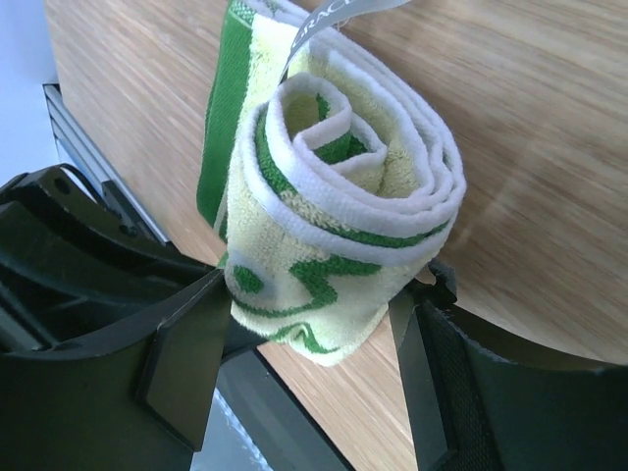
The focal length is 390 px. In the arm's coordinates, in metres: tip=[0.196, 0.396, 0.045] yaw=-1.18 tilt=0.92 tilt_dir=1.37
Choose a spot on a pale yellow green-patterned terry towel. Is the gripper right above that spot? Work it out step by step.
Pale yellow green-patterned terry towel: pixel (340, 196)
Going straight down, the gripper lands at: (362, 256)
Error right in the image ≈ 0.037 m (as if seen from straight overhead; perspective puts the point's pixel left of the landing spot)
Error up in the image ≈ 0.048 m
Image right, in the arm's axes = (cos(yaw), sin(yaw)) = (cos(-1.18), sin(-1.18)) = (0.381, -0.925)
Image up, in the arm's axes = (-sin(yaw), cos(yaw)) = (0.925, 0.381)
Move = error right × image right + error up × image up = 0.037 × (0.381, -0.925) + 0.048 × (0.925, 0.381) = (0.058, -0.016) m
Target = tip + move = (0.196, 0.396) + (0.058, -0.016) = (0.254, 0.380) m
Distance to move = √(0.058² + (-0.016)²) = 0.060 m
Lined up (within 0.02 m)? 0.060 ≥ 0.02, so no
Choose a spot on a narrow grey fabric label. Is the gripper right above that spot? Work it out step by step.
Narrow grey fabric label: pixel (317, 22)
Going straight down, the gripper lands at: (362, 256)
Error right in the image ≈ 0.001 m
Error up in the image ≈ 0.088 m
Image right, in the arm's axes = (cos(yaw), sin(yaw)) = (cos(-1.18), sin(-1.18)) = (0.381, -0.925)
Image up, in the arm's axes = (-sin(yaw), cos(yaw)) = (0.925, 0.381)
Move = error right × image right + error up × image up = 0.001 × (0.381, -0.925) + 0.088 × (0.925, 0.381) = (0.082, 0.033) m
Target = tip + move = (0.196, 0.396) + (0.082, 0.033) = (0.278, 0.429) m
Distance to move = √(0.082² + 0.033²) = 0.088 m
Lined up (within 0.02 m)? 0.088 ≥ 0.02, so no
